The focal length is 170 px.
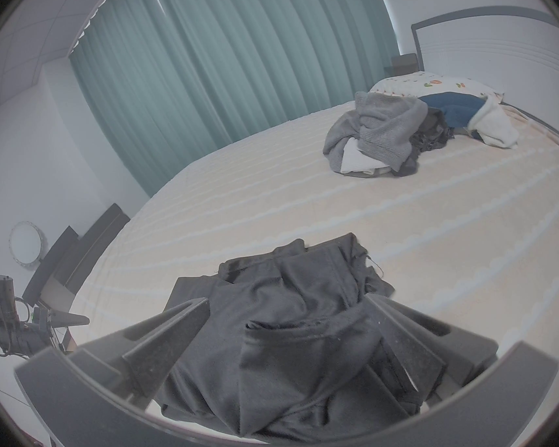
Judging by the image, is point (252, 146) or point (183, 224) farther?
point (252, 146)

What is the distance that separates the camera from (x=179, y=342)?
63 millimetres

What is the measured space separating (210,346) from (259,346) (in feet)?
0.20

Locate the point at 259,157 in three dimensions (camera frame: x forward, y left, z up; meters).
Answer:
(0.636, 0.078, 0.261)

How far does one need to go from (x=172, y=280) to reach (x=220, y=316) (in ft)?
0.62

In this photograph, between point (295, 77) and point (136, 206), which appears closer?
point (295, 77)

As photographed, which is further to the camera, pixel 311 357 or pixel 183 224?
pixel 183 224

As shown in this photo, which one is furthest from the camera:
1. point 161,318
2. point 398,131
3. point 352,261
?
point 398,131

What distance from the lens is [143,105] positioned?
1.24 meters

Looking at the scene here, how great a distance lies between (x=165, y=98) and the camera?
47.62 inches

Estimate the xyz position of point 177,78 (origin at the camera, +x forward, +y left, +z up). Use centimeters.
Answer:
(108.6, 95.3, 131.2)

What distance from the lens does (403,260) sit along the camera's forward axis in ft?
0.55

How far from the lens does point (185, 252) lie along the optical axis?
351 mm

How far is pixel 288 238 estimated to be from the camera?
26.4 cm

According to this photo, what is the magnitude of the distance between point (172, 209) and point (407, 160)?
75.8 centimetres

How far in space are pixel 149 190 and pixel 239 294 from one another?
262.8cm

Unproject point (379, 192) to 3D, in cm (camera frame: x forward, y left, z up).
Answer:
(25.7, -16.8, 5.2)

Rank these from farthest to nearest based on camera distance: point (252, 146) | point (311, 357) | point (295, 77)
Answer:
point (295, 77), point (252, 146), point (311, 357)

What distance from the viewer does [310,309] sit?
15.6cm

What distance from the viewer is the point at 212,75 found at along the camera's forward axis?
1.09 metres

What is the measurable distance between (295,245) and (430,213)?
0.20 metres

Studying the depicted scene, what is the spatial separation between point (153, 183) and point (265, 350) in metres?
2.56

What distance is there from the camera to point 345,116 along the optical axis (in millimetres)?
357
